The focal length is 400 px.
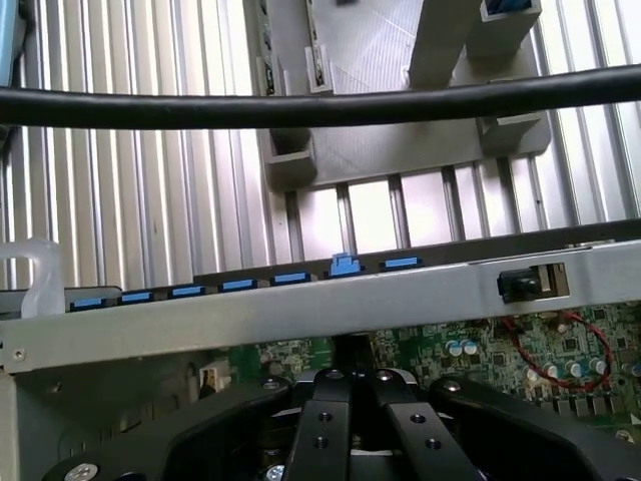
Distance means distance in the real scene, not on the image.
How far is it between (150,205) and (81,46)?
15.7 centimetres

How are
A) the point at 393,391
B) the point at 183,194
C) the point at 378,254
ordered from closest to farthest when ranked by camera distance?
1. the point at 393,391
2. the point at 378,254
3. the point at 183,194

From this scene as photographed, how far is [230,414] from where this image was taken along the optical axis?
9.5 centimetres

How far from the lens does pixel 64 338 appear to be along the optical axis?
128 mm

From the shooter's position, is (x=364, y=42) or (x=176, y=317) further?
(x=364, y=42)

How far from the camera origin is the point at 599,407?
0.242 m

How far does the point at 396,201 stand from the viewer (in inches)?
11.56

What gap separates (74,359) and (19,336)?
2.1 centimetres

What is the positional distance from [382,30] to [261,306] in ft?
0.863

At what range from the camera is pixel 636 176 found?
0.276 meters

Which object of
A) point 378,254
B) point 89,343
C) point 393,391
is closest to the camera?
point 393,391

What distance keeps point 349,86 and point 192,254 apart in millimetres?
175

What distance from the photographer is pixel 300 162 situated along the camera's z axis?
26.8 centimetres

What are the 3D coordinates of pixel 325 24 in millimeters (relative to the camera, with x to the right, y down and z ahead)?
(4, -171, 304)

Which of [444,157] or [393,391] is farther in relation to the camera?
[444,157]

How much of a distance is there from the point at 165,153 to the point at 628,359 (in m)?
0.357

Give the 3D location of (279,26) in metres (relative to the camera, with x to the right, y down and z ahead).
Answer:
(-0.031, -0.171, 0.306)

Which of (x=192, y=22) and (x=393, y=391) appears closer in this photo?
(x=393, y=391)

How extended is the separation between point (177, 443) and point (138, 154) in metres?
0.287

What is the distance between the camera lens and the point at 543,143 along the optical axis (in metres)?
0.282

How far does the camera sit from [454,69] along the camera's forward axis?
289mm

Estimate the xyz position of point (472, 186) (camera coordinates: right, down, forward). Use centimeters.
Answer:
(11.2, -4.3, 28.9)

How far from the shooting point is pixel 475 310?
116mm
